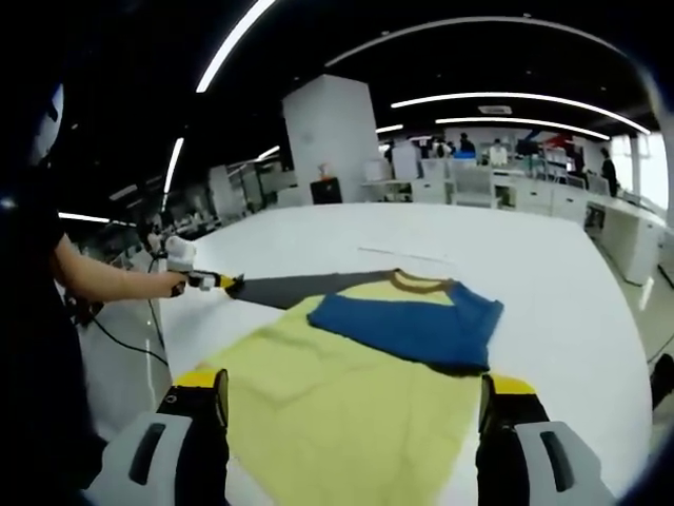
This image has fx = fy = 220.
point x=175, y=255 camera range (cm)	37.1
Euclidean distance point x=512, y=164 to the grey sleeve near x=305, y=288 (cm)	607.1
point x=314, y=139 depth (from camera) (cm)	277.4
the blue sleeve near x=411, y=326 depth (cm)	31.6
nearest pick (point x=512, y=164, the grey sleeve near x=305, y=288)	grey sleeve near x=305, y=288
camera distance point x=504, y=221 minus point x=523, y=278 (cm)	31.2
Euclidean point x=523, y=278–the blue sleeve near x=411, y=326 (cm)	28.1
